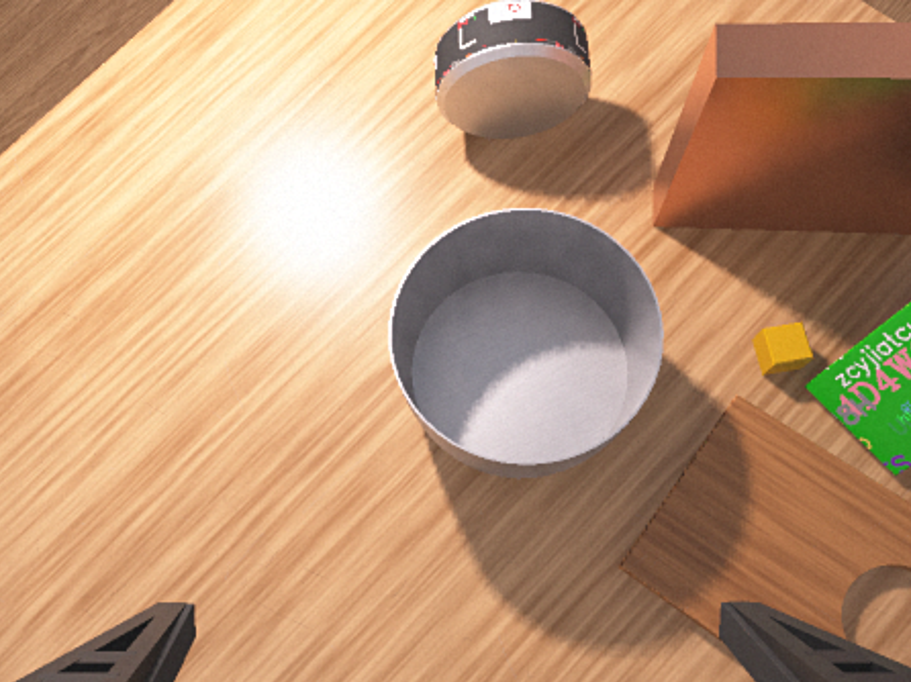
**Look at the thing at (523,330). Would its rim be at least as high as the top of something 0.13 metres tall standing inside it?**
no

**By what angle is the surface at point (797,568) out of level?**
about 0 degrees

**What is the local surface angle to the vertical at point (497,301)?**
about 90 degrees

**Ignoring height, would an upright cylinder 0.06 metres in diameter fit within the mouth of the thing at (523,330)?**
yes

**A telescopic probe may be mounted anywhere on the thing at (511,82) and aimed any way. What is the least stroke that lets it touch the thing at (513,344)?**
about 0.08 metres

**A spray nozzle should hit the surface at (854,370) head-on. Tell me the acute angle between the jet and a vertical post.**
about 58 degrees

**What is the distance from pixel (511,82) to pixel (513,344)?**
about 0.14 metres

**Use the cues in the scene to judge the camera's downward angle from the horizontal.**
about 71 degrees

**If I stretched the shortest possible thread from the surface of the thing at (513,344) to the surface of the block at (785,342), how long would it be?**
about 0.06 metres

